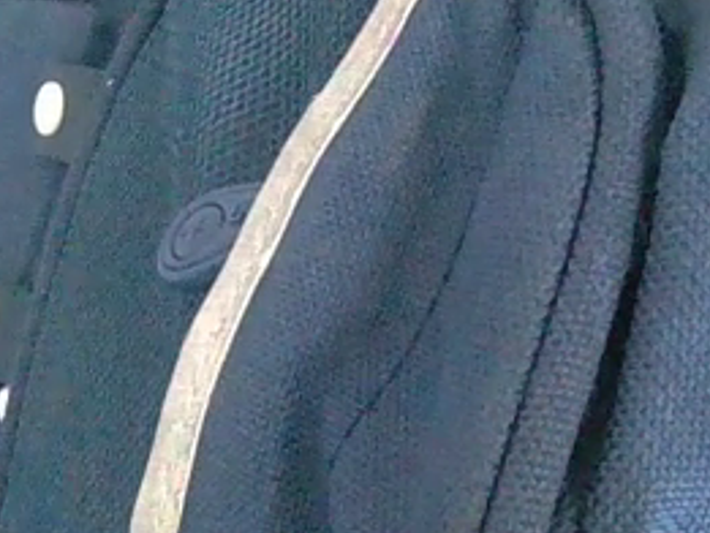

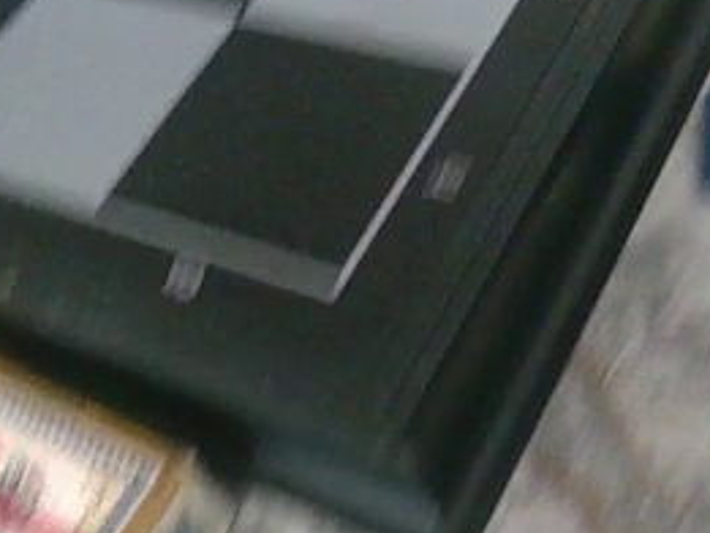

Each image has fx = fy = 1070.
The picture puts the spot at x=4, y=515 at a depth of 155 mm.
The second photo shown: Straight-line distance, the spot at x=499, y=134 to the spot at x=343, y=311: 33 mm.
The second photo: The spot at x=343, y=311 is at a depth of 134 mm.
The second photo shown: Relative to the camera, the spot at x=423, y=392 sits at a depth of 127 mm.
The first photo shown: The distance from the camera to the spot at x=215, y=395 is 115 mm.
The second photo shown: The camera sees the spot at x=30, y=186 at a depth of 161 mm.
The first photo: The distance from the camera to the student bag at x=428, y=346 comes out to 99 mm.
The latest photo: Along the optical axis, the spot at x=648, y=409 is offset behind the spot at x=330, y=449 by 22 mm.
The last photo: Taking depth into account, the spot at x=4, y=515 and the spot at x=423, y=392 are 69 mm apart.
